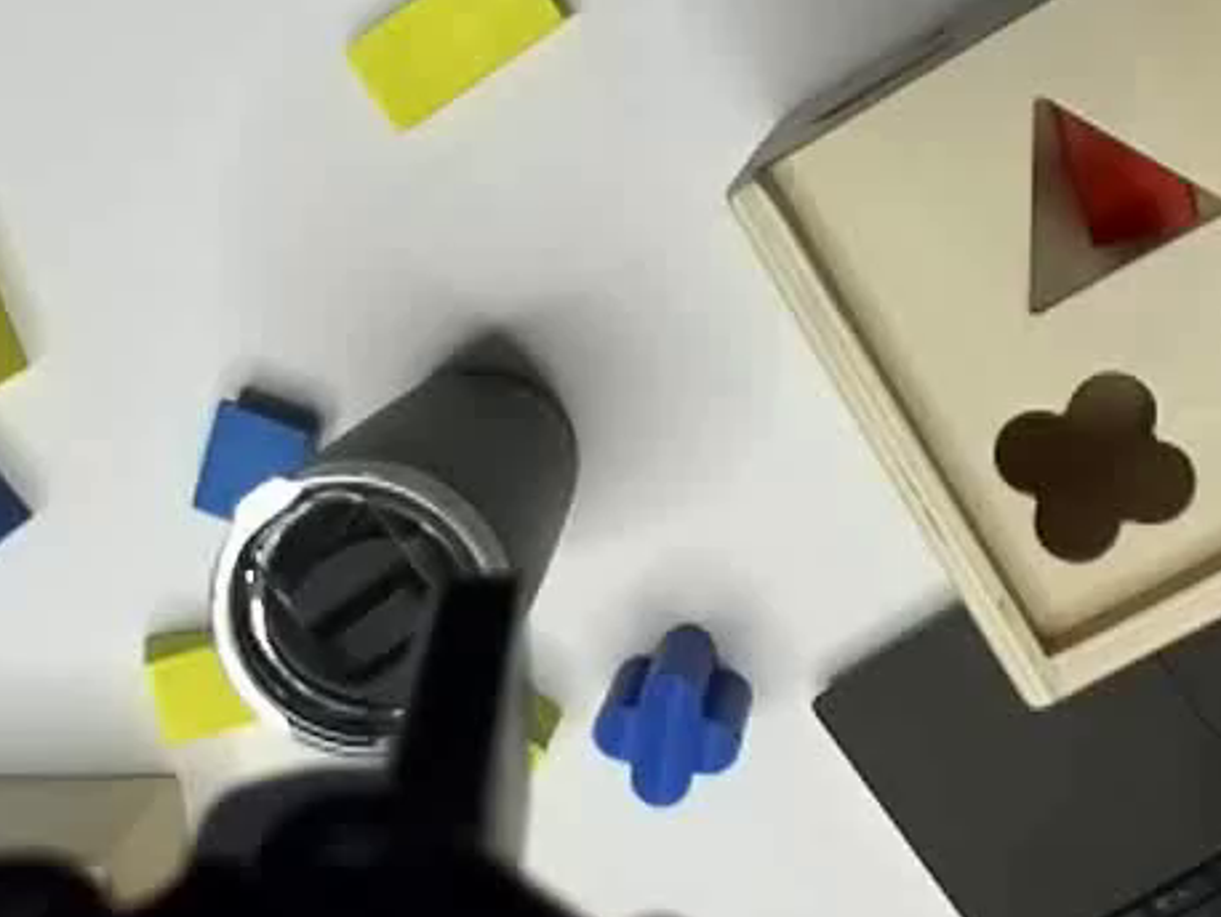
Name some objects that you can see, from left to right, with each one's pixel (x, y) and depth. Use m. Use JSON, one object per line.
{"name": "yellow block", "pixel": [190, 689], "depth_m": 0.619}
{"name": "blue block", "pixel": [251, 441], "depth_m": 0.594}
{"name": "silver metal cup", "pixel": [329, 571], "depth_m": 0.469}
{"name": "blue flower-shaped block", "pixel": [673, 715], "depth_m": 0.568}
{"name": "red triangular block", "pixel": [1121, 195], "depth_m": 0.448}

